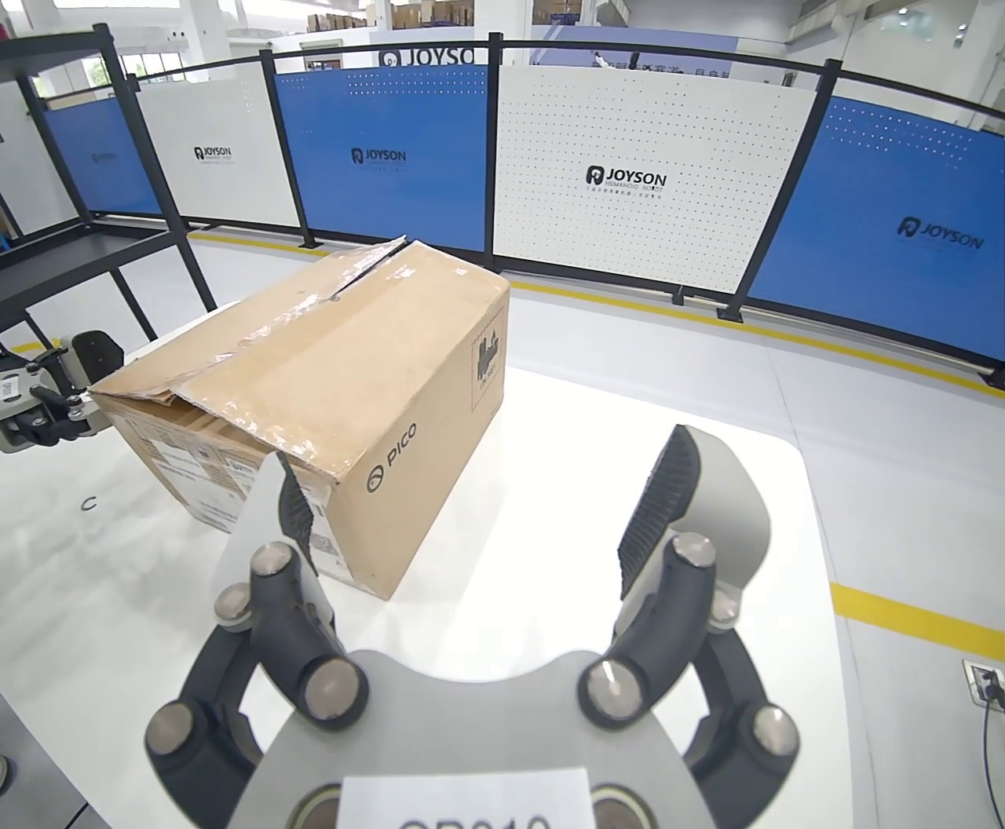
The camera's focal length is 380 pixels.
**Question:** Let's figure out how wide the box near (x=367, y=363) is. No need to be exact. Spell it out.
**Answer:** Twenty-eight centimetres.

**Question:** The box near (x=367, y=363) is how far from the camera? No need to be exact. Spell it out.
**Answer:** Twenty-nine centimetres.

